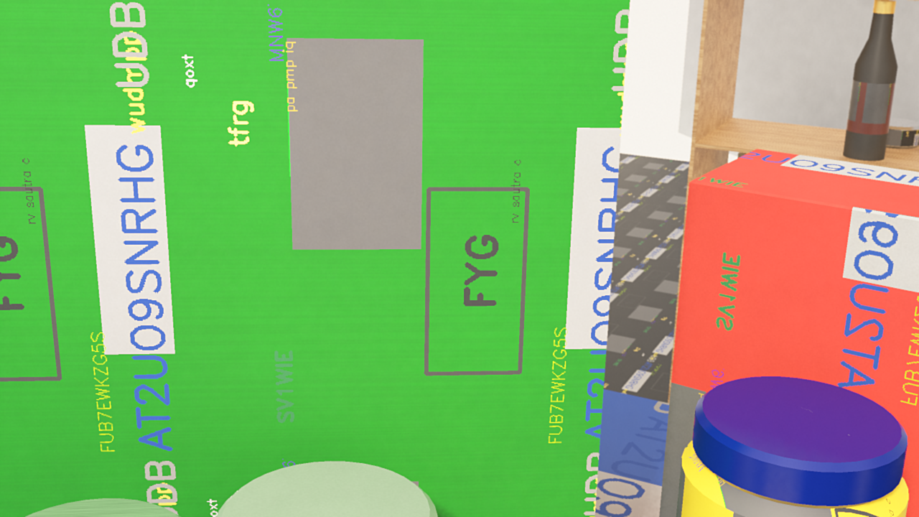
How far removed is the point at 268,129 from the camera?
29.3 centimetres

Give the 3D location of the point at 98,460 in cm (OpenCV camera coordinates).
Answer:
(-10.5, 5.9, 31.9)

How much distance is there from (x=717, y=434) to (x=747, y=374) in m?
0.09

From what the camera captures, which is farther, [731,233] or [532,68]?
[731,233]

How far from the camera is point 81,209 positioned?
296 millimetres

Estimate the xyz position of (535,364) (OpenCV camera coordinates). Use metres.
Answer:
(0.022, 0.031, 0.321)

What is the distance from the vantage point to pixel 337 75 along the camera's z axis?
29.0 centimetres

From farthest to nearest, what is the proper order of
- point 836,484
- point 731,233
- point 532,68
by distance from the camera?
point 731,233, point 836,484, point 532,68

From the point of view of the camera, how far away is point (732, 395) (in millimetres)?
357

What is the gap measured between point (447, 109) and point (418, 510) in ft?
0.35

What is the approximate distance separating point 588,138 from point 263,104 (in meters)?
0.09

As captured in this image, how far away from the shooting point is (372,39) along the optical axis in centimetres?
28.8

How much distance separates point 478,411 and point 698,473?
0.07 metres

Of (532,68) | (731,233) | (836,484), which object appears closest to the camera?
(532,68)

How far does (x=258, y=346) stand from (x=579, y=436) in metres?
0.10

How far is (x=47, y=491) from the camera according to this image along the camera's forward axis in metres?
0.32

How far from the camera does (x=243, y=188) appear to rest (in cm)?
29.7

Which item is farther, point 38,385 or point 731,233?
point 731,233

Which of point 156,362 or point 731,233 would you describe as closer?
point 156,362

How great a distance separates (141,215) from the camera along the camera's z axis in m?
0.30

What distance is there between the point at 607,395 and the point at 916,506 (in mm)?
249

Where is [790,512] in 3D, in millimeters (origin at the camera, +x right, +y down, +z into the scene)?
(96, 74, 321)

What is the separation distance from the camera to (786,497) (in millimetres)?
319
